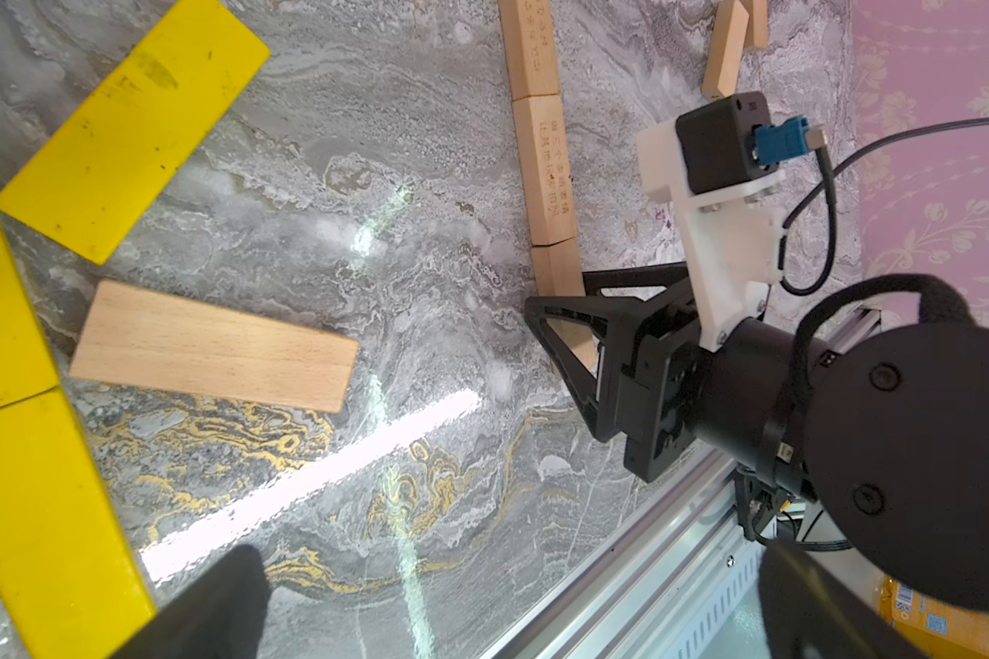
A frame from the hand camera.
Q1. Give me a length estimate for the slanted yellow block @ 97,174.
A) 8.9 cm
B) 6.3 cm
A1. A)

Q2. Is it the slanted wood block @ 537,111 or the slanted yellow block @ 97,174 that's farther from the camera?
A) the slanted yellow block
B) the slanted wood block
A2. B)

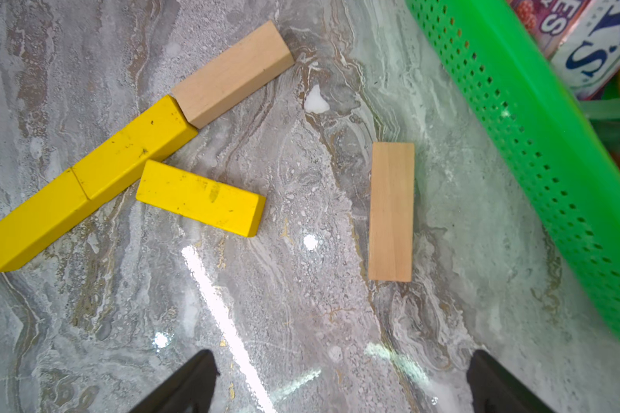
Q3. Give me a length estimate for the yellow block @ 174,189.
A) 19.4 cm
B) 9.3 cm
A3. B)

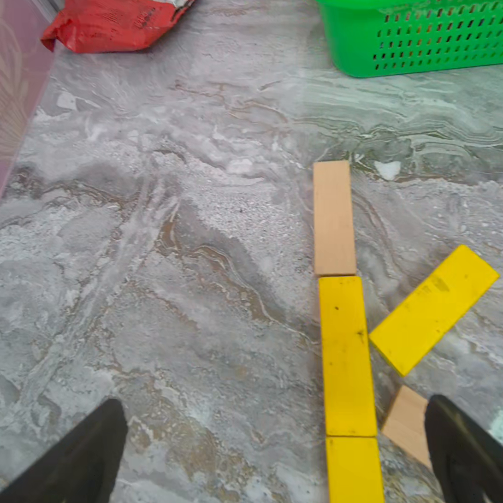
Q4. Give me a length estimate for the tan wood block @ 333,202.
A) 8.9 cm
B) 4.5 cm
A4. A)

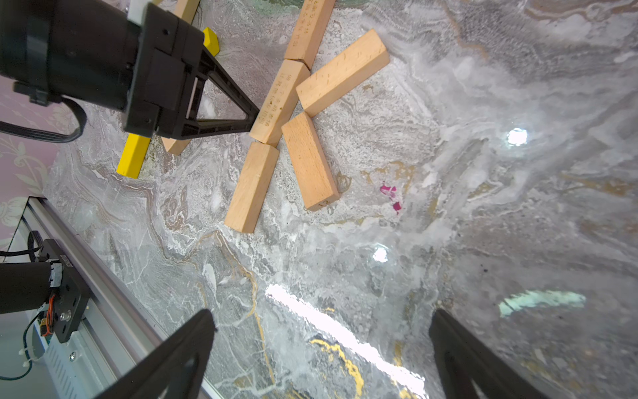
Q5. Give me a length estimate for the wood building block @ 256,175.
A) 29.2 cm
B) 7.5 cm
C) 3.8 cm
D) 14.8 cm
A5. B)

